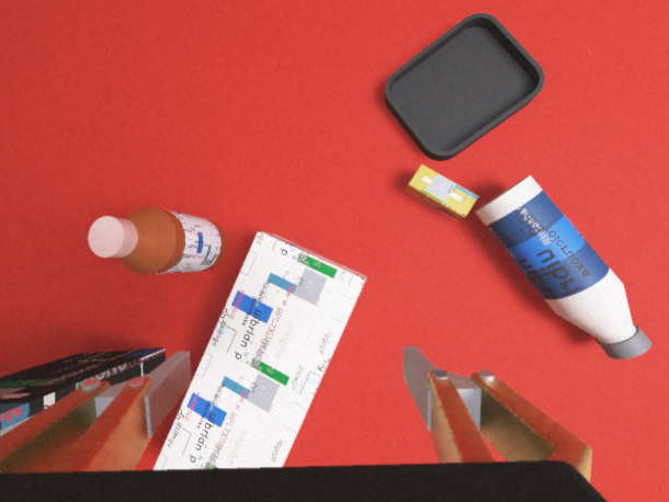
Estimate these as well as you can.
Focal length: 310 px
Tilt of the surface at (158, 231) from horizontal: 58 deg
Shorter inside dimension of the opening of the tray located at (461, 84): 3.6 in
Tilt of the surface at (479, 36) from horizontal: 0 deg
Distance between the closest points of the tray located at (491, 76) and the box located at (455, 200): 0.7 in
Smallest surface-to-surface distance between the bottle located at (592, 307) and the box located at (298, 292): 4.5 in
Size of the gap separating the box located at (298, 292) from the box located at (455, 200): 3.7 in
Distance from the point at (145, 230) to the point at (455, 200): 10.3 in
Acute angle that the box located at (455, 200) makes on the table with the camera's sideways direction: 33 deg
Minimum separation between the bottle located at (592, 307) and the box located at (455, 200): 0.2 in
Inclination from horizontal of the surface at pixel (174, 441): 0 deg
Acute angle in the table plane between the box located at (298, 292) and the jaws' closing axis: 64 deg
